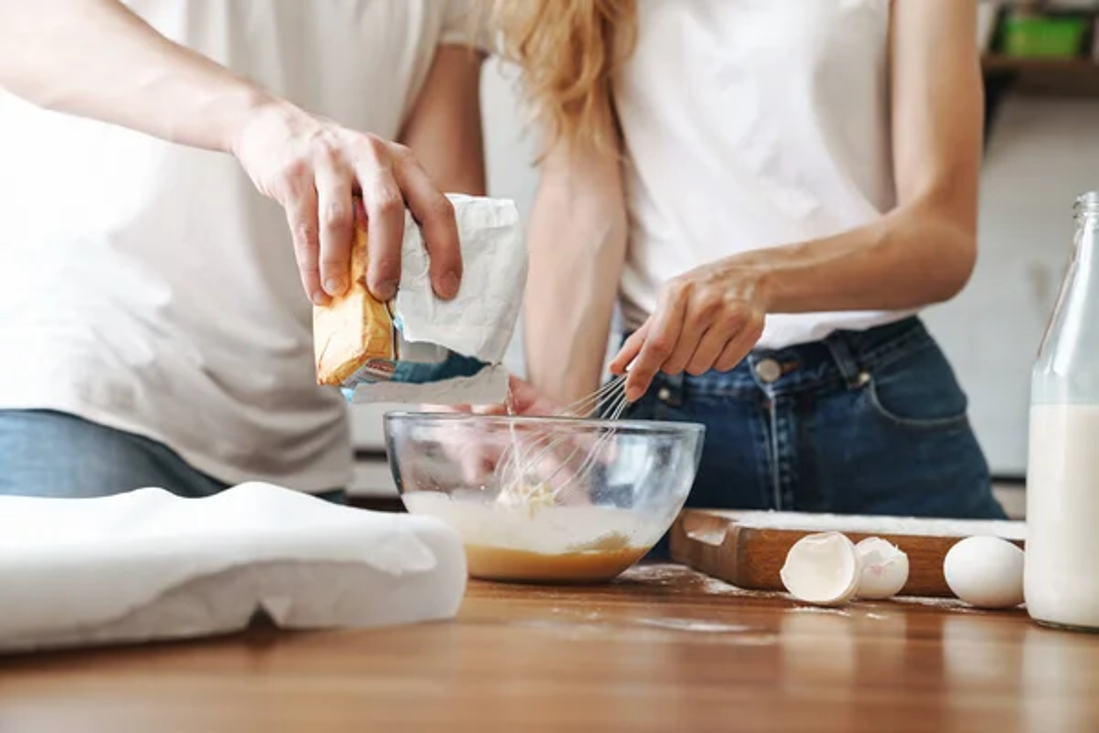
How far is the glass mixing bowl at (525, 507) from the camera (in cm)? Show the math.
Edges: (390, 468), (694, 481)
Real size: about 21.0 cm
Apparent size = sqrt((694 - 390)^2 + (481 - 468)^2) = 304 px
Focal length: about 1350 px
Depth = focal length * real size / apparent size = 1350 * 21.0 / 304 = 93.3 cm
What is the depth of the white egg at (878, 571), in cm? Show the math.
Edges: (877, 536), (877, 599)
Real size: about 4.2 cm
Apparent size = 599 - 536 = 63 px
Depth = focal length * real size / apparent size = 1350 * 4.2 / 63 = 90.0 cm
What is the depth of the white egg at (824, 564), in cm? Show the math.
Edges: (779, 571), (860, 570)
Real size: about 5.2 cm
Apparent size = sqrt((860 - 779)^2 + (571 - 570)^2) = 81 px
Depth = focal length * real size / apparent size = 1350 * 5.2 / 81 = 86.7 cm
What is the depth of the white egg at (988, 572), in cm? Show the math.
Edges: (942, 571), (1023, 571)
Real size: about 5.3 cm
Apparent size = 1023 - 942 = 81 px
Depth = focal length * real size / apparent size = 1350 * 5.3 / 81 = 88.3 cm
